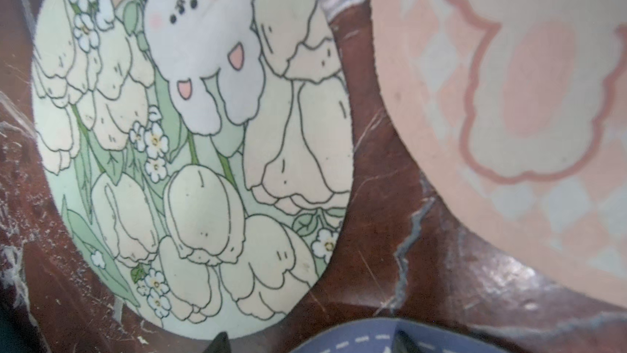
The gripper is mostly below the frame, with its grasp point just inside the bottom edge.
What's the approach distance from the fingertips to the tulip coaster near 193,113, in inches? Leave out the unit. 1.8
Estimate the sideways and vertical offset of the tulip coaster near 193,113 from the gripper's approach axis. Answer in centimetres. 4.9 left, 7.3 up
